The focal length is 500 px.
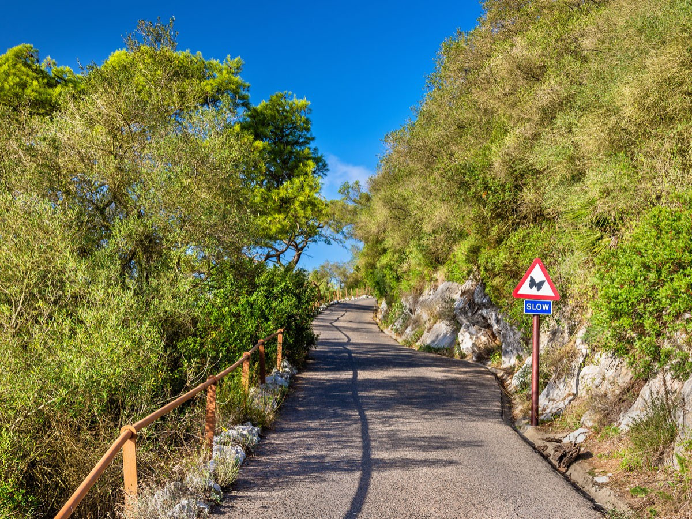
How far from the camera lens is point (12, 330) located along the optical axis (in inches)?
275

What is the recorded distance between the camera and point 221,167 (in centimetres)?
1135

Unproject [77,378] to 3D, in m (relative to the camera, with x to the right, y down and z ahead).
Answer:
(-3.01, 1.34, 5.66)

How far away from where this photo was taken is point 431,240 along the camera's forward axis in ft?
64.8

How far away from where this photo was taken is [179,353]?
29.5 ft

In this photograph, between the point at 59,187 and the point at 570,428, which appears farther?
the point at 59,187

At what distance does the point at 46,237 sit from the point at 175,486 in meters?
5.46

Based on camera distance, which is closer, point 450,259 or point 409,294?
point 450,259

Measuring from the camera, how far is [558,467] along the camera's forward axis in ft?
21.1

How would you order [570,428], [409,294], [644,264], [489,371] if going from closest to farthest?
[644,264] → [570,428] → [489,371] → [409,294]

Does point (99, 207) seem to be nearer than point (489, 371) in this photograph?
Yes

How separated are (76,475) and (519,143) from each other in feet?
36.2

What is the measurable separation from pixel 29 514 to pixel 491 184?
37.6 ft

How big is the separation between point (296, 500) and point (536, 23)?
14.8 m

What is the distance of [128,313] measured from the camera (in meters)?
7.68

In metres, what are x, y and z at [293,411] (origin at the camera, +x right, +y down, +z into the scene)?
(-0.93, 2.67, 8.87)

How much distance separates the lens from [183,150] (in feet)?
35.1

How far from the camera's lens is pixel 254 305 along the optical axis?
1170cm

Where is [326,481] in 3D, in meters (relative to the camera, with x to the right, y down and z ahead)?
(-0.21, 2.40, 5.44)

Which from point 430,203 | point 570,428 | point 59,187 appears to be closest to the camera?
point 570,428

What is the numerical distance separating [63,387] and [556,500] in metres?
5.48

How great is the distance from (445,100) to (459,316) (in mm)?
8311

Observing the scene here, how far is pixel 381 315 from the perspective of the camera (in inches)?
1430
